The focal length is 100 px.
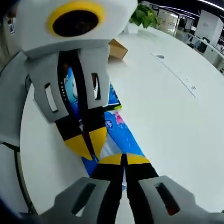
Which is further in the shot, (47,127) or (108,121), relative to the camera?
(47,127)

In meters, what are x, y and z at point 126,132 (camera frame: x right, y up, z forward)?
(0.022, -0.032, 0.146)

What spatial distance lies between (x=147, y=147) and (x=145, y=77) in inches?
8.30

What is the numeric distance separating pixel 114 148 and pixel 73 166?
0.105 meters

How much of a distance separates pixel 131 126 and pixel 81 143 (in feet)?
0.417

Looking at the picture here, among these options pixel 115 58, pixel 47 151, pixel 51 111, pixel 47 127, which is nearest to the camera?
pixel 51 111

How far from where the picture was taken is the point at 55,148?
0.184 meters

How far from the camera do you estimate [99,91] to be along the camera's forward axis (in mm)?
94

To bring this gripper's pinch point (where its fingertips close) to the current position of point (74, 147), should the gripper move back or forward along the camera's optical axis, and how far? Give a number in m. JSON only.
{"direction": "back", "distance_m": 0.029}

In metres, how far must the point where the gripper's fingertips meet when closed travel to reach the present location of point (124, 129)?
0.034

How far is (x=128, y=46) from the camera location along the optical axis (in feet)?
1.360

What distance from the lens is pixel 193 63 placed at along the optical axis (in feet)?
1.144

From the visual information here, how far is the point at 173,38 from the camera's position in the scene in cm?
59.4

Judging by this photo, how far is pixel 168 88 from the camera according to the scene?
252mm

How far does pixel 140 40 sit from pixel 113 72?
409mm

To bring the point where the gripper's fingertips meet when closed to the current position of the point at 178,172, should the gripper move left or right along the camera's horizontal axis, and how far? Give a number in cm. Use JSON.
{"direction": "right", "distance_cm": 10.3}

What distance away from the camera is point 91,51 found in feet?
0.246

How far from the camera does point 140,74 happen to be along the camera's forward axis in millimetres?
286

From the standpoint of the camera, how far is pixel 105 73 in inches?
3.54

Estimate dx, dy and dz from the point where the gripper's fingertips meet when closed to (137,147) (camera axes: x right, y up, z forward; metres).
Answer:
(0.011, -0.002, 0.014)

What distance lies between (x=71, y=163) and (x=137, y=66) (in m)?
0.343

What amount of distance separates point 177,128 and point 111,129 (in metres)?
0.157

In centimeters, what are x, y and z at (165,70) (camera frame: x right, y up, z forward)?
(19.2, 15.3, 29.9)

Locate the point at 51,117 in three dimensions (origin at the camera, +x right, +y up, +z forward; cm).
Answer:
(-5.6, -0.5, 7.7)

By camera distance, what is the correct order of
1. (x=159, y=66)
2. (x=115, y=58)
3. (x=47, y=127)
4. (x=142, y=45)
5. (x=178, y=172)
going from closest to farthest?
(x=178, y=172)
(x=47, y=127)
(x=159, y=66)
(x=115, y=58)
(x=142, y=45)

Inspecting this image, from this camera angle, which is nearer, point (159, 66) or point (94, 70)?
point (94, 70)

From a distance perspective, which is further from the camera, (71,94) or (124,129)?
(71,94)
